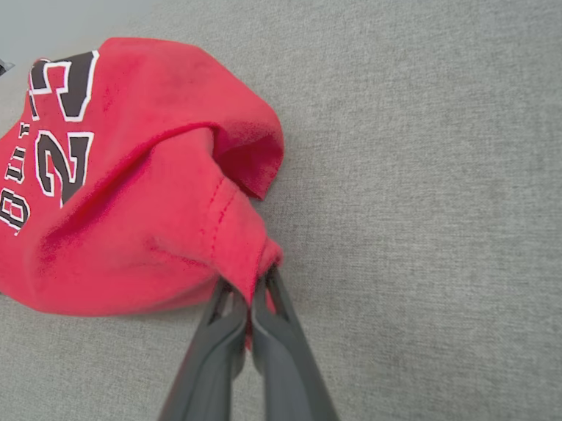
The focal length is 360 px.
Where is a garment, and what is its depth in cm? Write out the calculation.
Position in the image: (95, 220)
Opposite edges: (82, 315), (86, 53)
Apparent span = √((86 − 82)² + (315 − 53)²) = 262 px
Actual span ≈ 11.7 cm
Depth = focal length × actual span ÷ apparent span = 360 × 11.7 ÷ 262 = 16.1 cm
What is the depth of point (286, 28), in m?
0.24
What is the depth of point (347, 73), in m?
0.20
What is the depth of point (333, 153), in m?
0.18
